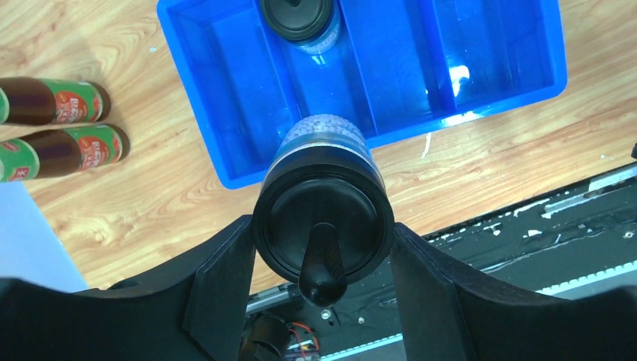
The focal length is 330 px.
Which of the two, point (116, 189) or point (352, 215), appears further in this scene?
point (116, 189)

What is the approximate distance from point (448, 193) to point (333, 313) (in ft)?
0.760

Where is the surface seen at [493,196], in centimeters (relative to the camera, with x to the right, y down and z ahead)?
(21.1, 1.6, 40.2)

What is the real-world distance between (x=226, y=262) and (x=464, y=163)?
0.360 meters

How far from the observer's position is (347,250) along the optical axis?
13.9cm

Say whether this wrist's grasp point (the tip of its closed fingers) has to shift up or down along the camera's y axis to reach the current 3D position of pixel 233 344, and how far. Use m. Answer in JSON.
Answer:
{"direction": "down", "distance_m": 0.037}

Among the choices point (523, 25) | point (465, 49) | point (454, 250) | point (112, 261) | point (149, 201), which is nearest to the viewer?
point (523, 25)

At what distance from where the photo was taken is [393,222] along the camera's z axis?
0.446ft

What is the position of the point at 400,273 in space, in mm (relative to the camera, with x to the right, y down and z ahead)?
(29, 34, 122)

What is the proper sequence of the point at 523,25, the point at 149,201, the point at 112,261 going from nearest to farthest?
the point at 523,25, the point at 149,201, the point at 112,261

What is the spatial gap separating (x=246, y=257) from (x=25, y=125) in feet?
1.194

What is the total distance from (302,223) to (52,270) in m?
0.582

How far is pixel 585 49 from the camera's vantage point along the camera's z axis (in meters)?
0.351

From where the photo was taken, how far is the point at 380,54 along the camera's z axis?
37.5 centimetres

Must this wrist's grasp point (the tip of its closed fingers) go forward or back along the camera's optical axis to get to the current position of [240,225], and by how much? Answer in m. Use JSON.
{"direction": "back", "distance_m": 0.021}

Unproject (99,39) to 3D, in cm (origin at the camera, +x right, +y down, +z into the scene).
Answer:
(-28.8, -18.5, 41.1)

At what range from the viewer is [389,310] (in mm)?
454

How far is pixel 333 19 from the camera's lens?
0.942ft

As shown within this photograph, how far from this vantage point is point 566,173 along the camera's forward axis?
38.5 centimetres

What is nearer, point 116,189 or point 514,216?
point 514,216

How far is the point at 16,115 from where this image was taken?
318 mm

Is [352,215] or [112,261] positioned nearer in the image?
[352,215]

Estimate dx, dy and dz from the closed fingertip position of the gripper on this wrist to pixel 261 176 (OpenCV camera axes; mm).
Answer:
(-65, -26, 191)

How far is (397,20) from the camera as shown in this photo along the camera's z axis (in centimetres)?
36.4

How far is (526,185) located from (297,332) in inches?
14.58

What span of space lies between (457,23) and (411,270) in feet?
1.137

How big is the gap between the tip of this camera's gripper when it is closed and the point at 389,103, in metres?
0.275
